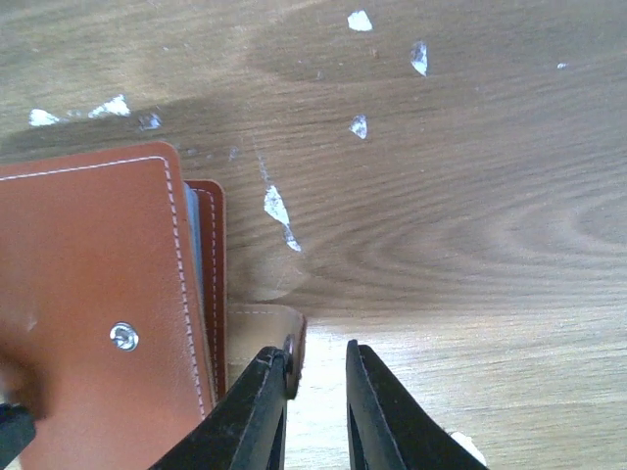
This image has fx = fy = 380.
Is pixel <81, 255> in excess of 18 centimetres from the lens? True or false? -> False.
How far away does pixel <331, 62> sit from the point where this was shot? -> Maybe 11.7 centimetres.
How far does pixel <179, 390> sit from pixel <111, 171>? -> Roughly 6.2 centimetres in a straight line.
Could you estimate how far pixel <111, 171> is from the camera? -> Somewhere near 10.0 centimetres.
